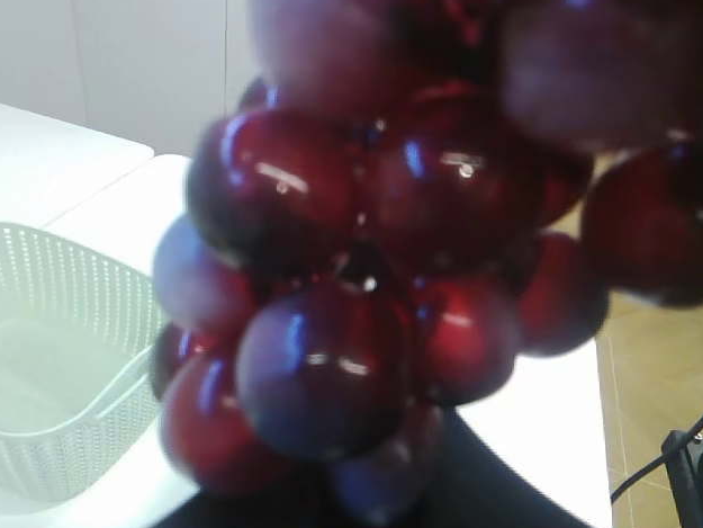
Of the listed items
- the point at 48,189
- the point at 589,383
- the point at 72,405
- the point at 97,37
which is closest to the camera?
the point at 72,405

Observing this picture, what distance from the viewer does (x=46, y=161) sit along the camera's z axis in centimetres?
70.2

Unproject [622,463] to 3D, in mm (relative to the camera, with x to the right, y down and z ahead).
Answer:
(632, 463, 1315)

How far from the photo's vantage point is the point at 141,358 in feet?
1.145

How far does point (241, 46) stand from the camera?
1.214 metres

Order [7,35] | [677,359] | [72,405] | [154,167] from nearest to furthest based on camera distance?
1. [72,405]
2. [154,167]
3. [7,35]
4. [677,359]

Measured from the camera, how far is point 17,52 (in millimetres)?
1173

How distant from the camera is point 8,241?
45.3 cm

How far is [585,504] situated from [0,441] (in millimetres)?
398

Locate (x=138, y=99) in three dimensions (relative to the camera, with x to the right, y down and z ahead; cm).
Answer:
(-52.2, -40.4, 135.8)

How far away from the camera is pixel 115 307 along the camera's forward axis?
0.454 m

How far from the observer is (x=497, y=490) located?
0.234ft

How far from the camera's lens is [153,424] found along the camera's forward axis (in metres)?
0.426

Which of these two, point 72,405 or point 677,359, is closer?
point 72,405

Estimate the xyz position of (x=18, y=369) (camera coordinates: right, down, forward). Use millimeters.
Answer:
(-263, 83, 446)

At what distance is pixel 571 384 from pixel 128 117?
1.257 meters

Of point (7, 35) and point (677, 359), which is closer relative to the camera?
point (7, 35)

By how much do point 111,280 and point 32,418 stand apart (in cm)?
11.3

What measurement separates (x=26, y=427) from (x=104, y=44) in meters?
1.145

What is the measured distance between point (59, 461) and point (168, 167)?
18.91 inches

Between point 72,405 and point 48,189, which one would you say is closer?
point 72,405

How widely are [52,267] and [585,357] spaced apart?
0.500 metres

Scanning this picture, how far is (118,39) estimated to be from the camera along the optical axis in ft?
4.203
